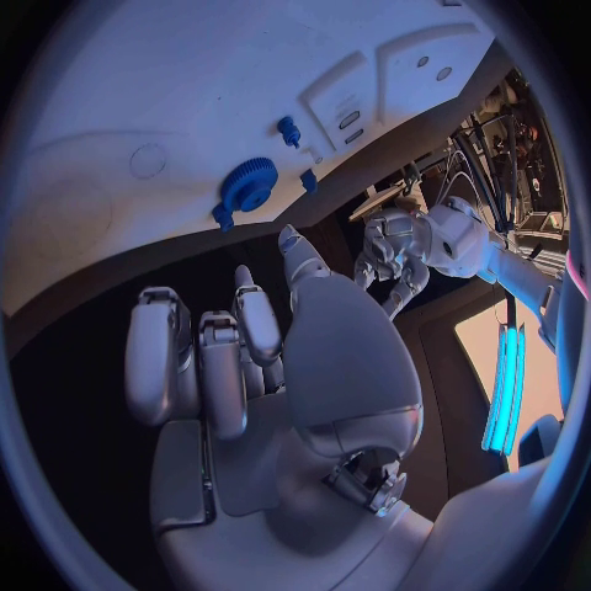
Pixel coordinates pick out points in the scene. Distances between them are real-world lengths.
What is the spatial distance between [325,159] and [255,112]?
5.61 inches

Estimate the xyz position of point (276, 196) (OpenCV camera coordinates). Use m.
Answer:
(-0.023, -0.120, 0.233)

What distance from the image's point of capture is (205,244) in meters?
0.253

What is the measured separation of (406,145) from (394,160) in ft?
0.250

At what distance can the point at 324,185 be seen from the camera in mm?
300

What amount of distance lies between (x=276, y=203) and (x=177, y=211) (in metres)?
0.167

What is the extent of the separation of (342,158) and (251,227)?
19.8 centimetres

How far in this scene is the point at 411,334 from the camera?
6.801 feet

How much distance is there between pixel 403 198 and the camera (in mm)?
1356

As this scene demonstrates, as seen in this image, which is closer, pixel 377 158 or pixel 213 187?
pixel 213 187

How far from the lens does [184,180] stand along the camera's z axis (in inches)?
3.86

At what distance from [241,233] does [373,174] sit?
14.82 inches

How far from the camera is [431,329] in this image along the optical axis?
1.851 m

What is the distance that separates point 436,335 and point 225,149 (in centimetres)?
262.5

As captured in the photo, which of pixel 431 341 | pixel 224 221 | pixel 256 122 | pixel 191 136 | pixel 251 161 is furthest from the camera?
pixel 431 341

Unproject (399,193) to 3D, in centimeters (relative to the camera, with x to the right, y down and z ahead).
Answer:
(108.2, -81.6, 133.7)

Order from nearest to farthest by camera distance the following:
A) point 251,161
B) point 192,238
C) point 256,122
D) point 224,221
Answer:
point 256,122 → point 251,161 → point 224,221 → point 192,238

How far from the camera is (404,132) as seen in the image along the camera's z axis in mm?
198

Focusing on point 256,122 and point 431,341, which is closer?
point 256,122

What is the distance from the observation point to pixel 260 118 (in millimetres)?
90

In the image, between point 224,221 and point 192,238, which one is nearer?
point 224,221

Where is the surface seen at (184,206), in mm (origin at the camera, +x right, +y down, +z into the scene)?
(-98, -65, 124)

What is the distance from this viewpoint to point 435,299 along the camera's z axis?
7.160 ft
